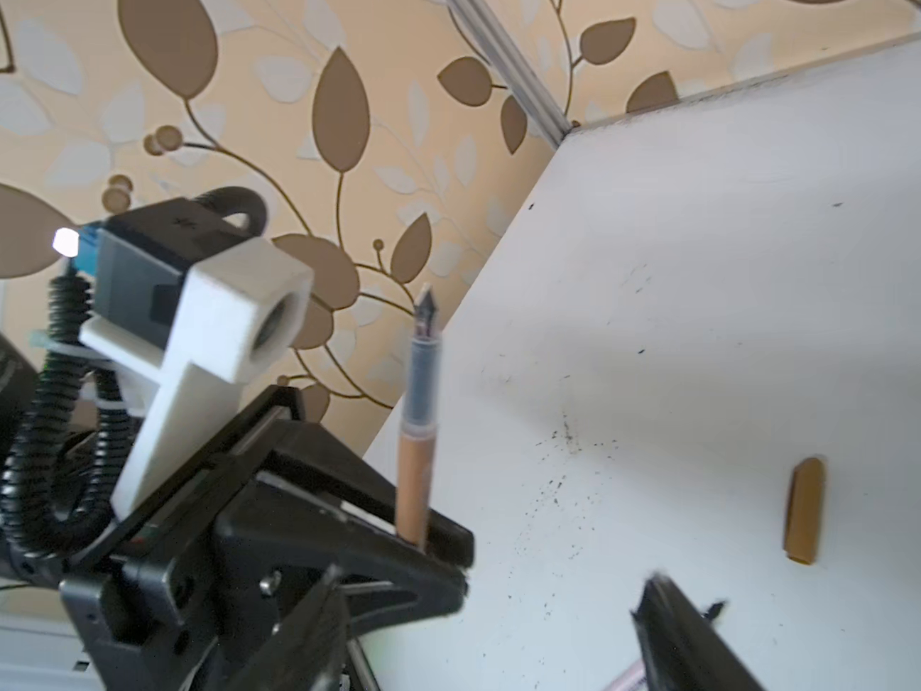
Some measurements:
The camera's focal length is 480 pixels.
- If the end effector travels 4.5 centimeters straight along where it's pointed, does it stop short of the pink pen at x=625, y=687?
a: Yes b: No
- a
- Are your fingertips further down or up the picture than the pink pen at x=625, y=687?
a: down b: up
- b
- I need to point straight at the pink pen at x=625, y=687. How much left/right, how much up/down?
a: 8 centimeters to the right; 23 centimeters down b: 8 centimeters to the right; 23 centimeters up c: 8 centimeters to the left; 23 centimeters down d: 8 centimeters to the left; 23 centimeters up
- a
